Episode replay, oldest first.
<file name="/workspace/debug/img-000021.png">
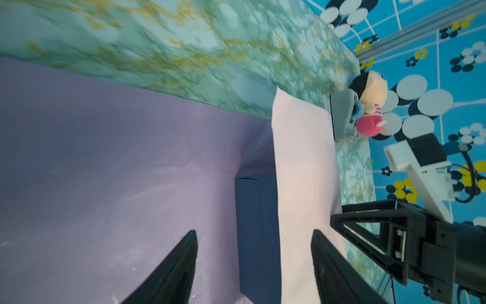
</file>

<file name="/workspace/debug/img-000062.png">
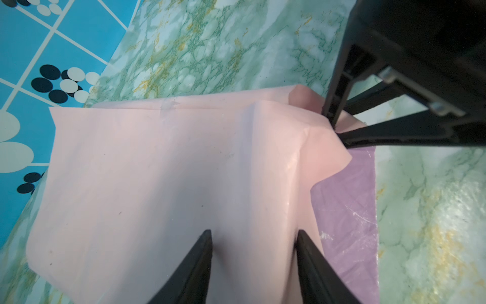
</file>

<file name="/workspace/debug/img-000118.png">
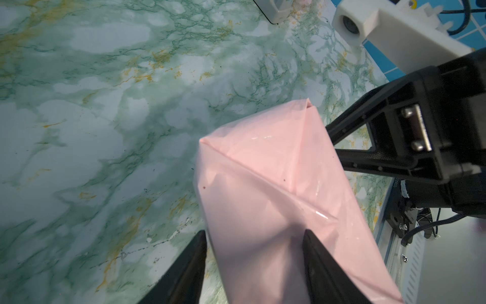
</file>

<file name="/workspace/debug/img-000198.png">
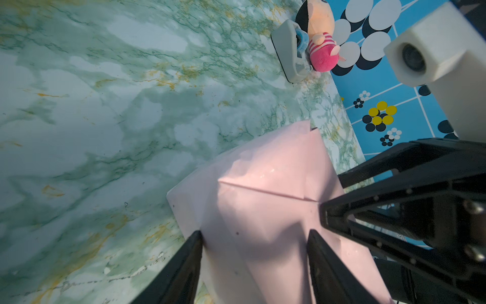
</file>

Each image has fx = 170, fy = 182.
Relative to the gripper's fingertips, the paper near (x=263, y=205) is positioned 5 millimeters right, 27 millimeters up and 3 millimeters back.
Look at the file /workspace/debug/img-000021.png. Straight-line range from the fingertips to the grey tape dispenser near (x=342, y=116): 398 millimeters.
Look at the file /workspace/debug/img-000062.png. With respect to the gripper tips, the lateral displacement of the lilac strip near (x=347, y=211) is 78 millimeters right.
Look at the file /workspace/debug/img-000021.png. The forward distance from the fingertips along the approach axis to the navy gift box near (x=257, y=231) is 60 millimeters.
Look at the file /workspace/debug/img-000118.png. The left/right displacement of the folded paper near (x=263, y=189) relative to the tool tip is 6 millimeters right.
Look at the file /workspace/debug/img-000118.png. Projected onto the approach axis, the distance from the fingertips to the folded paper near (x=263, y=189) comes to 10 millimeters.
